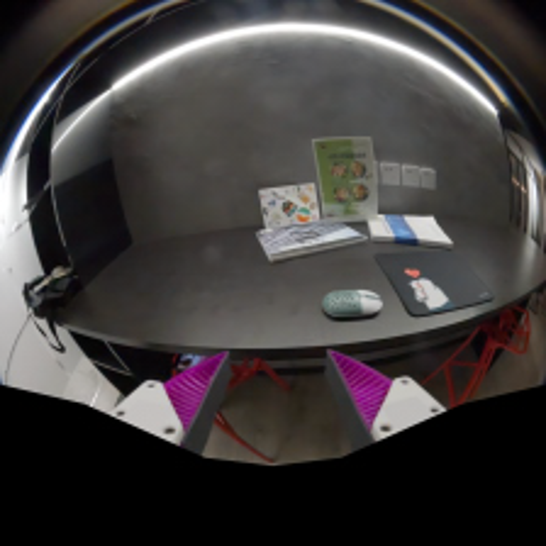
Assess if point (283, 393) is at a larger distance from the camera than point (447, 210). yes
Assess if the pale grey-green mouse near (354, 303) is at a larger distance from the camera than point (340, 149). no
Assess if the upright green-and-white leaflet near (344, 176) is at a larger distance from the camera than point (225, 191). no
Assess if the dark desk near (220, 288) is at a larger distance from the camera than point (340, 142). no
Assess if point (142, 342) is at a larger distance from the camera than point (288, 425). no
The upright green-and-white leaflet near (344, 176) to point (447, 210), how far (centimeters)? about 59 cm
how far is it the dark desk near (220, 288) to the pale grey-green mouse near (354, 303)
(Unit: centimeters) about 29 cm
